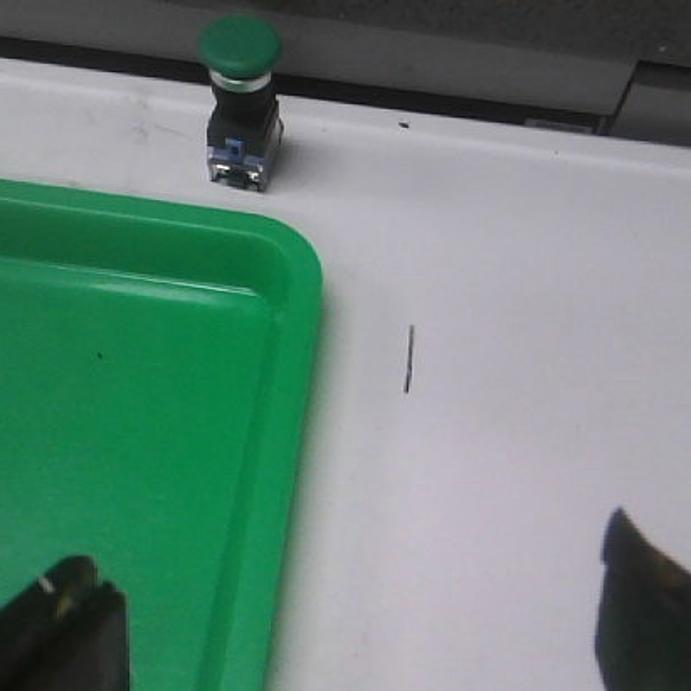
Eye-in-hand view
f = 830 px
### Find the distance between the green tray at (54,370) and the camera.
36.3 centimetres.

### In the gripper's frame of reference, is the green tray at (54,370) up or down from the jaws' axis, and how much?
5.1 centimetres down.

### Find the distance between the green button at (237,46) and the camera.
37.7 centimetres.

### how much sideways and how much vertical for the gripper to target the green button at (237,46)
5.2 centimetres to the left, 8.2 centimetres up.

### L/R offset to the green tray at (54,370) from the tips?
12.9 centimetres to the left.

